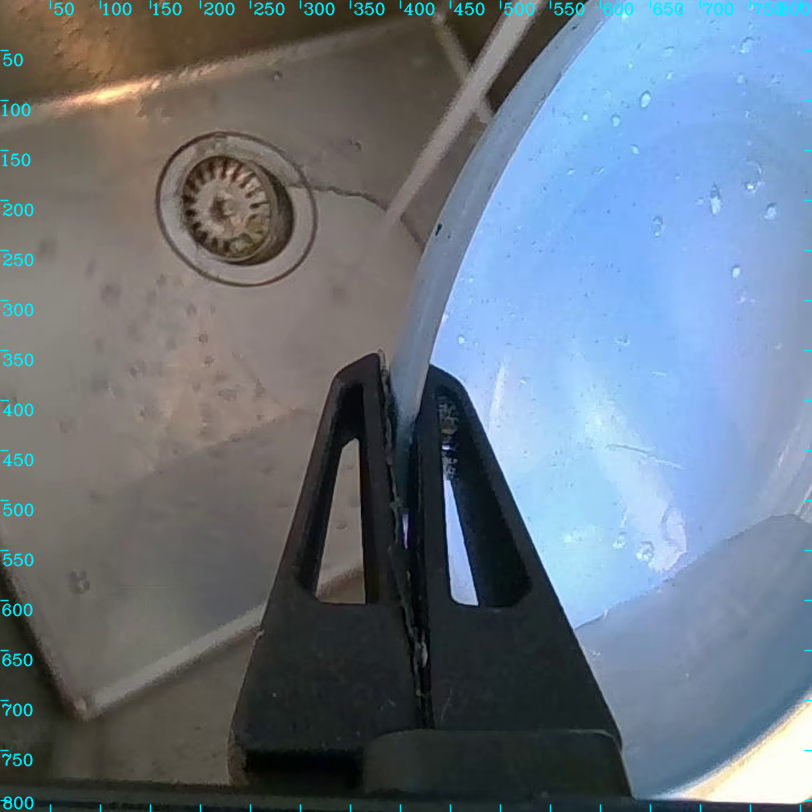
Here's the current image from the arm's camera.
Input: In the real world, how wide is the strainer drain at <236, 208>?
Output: Close to 113 mm.
